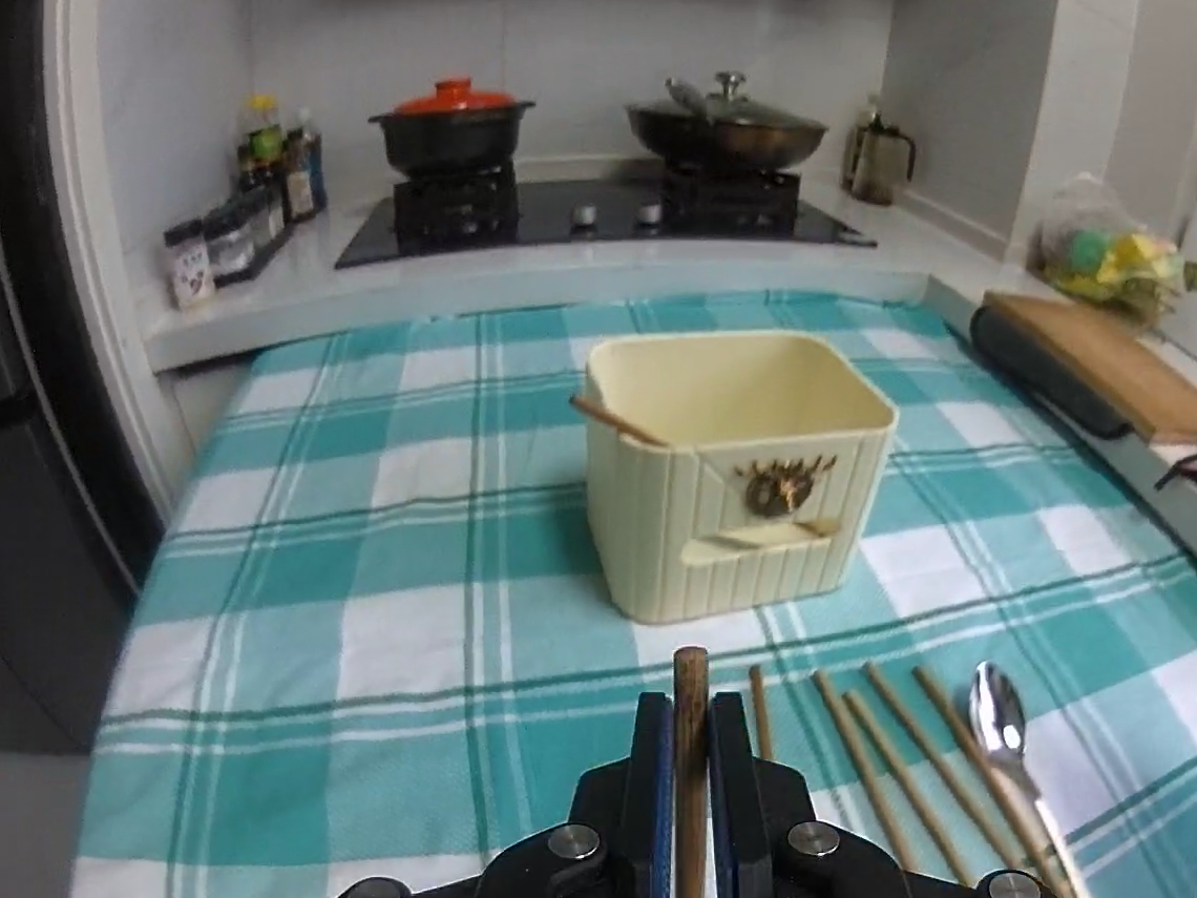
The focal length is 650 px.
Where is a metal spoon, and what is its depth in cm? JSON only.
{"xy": [994, 712], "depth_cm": 31.9}
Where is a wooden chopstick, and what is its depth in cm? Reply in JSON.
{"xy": [755, 674], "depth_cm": 34.9}
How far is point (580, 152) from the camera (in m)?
1.049
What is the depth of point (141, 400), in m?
0.540
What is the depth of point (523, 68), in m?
0.903
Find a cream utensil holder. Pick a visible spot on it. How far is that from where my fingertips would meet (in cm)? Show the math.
Where the fingertips would meet: pixel (682, 716), depth ≈ 13.1 cm
Cream utensil holder: pixel (750, 508), depth ≈ 33.0 cm
Ahead = object depth - fingertip depth = 33.0 - 13.1 = 19.9 cm
Right of the fingertips ≈ 3.4 cm
Down from the fingertips ≈ -5.5 cm
Total distance = √(ahead² + right² + down²) = √(19.9² + 3.4² + (-5.5)²) = 20.9 cm
